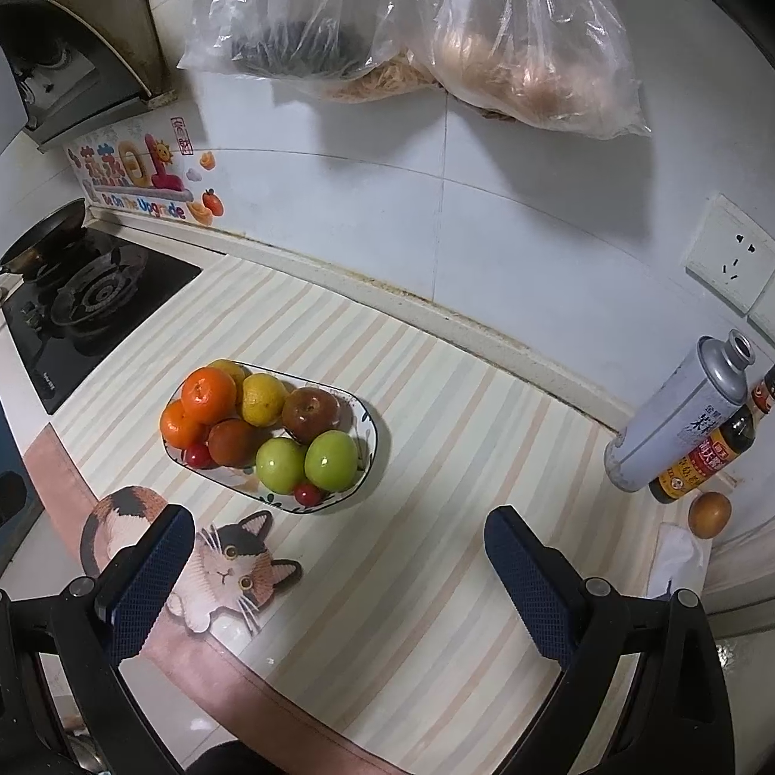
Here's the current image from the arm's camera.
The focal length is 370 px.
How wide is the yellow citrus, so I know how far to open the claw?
48 mm
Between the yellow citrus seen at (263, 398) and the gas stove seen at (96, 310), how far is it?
451 mm
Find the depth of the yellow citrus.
406 mm
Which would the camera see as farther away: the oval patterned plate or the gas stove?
the gas stove
